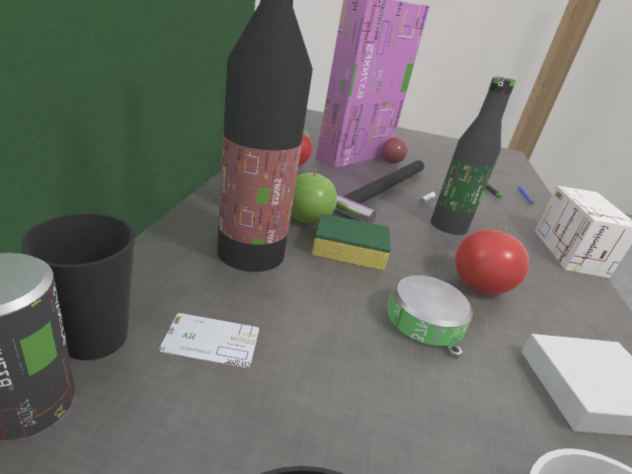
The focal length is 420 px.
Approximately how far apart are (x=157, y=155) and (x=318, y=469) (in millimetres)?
746

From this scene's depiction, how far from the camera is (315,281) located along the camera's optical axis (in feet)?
1.667

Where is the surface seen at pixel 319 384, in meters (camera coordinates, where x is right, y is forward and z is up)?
(0.003, 0.376, -0.132)

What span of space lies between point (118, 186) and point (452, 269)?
590 mm

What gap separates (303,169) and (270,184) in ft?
1.262

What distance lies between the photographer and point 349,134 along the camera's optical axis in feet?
2.749

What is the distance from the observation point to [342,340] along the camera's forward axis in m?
0.430

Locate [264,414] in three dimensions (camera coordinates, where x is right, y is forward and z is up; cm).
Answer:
(-4.3, 33.9, -14.5)

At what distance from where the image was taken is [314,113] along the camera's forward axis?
4.019ft

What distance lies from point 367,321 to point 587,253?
14.48 inches

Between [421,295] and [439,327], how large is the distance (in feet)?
0.141

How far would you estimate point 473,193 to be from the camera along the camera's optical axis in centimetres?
64.5

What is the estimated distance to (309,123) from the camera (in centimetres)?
111.6

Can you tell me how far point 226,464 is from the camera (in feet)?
0.975

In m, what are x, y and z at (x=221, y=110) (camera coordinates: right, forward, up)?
(-0.257, 1.118, 0.346)

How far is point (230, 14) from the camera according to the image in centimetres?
102.5

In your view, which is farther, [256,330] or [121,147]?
[121,147]

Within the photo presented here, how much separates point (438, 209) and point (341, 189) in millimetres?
178

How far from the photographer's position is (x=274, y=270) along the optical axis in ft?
1.687
